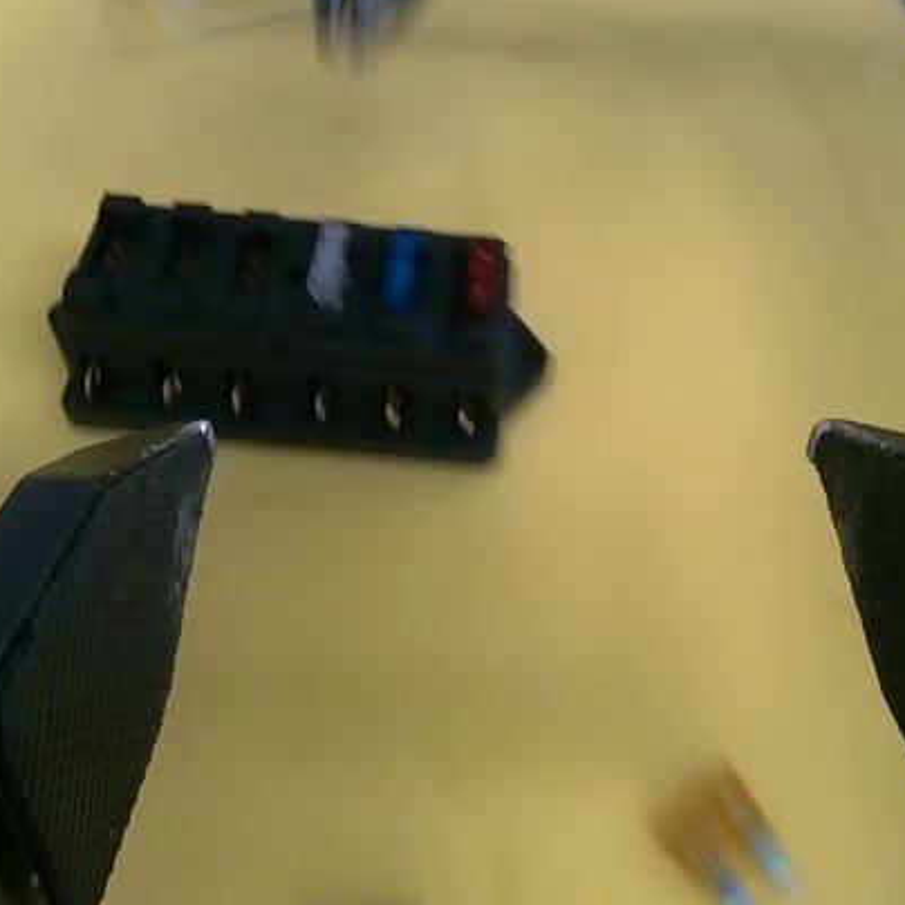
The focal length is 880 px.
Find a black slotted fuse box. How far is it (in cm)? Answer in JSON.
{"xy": [305, 332], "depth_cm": 17.2}
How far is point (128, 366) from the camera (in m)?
0.179
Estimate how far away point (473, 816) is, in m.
0.148
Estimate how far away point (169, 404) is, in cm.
18.1
